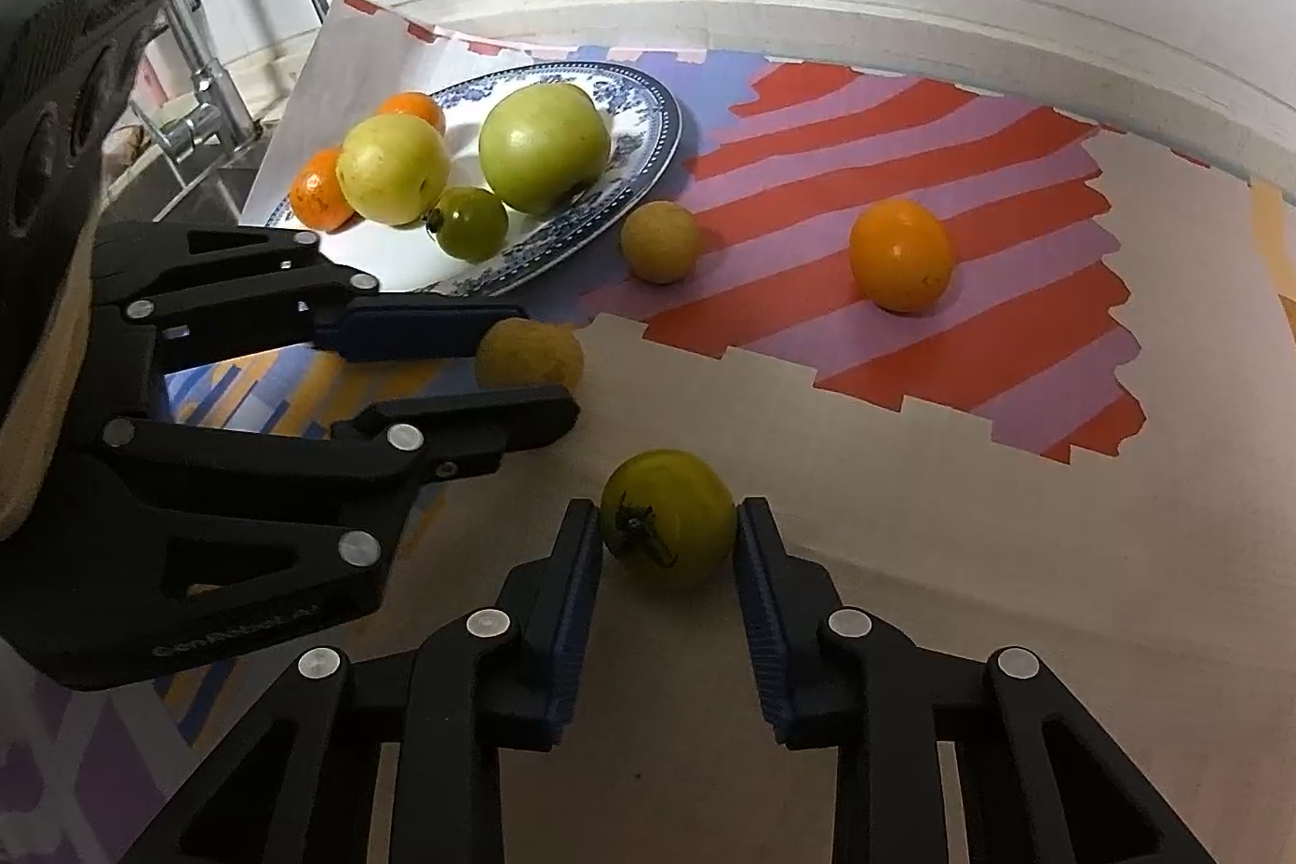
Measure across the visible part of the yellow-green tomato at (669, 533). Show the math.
Real size: about 2.9 cm
Endpoints: (656, 450), (679, 591)
Size in the image = sqrt((679 - 656)^2 + (591 - 450)^2) = 143 px
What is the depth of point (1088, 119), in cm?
20.3
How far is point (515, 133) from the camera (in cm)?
18.2
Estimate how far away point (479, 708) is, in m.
0.06
